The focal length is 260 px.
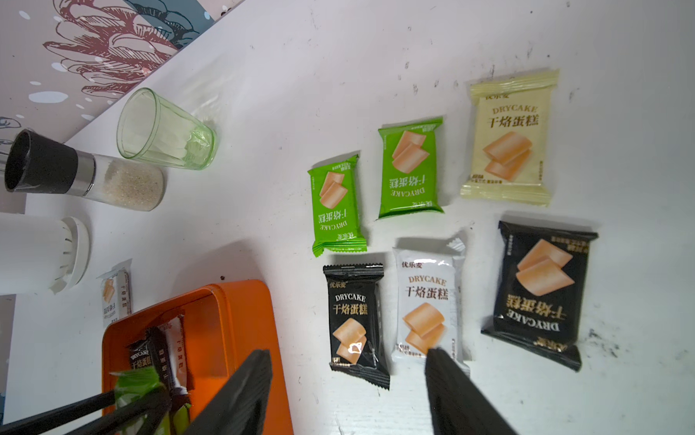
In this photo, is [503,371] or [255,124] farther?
[255,124]

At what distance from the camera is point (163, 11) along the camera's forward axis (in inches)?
14.79

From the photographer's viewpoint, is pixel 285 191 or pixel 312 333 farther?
pixel 285 191

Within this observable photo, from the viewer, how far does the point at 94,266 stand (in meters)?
0.413

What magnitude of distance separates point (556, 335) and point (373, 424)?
14.7 cm

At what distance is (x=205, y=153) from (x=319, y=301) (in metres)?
0.222

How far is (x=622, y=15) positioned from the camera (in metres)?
0.179

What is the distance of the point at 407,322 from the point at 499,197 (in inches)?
4.26

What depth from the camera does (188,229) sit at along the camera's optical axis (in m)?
0.333

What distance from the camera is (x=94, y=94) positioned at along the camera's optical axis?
18.68 inches

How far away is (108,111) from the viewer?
459 mm

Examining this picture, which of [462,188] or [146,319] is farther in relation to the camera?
[146,319]

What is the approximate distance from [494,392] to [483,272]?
0.250 ft

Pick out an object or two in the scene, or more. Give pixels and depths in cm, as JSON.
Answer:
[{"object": "tabletop", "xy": [375, 43], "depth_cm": 25.6}]

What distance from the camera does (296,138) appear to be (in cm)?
28.2

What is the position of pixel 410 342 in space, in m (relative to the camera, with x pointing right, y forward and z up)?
(0.047, 0.196, -0.086)

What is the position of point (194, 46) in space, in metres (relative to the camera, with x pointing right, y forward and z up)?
(-0.225, 0.378, 0.235)

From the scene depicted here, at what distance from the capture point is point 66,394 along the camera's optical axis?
398 millimetres
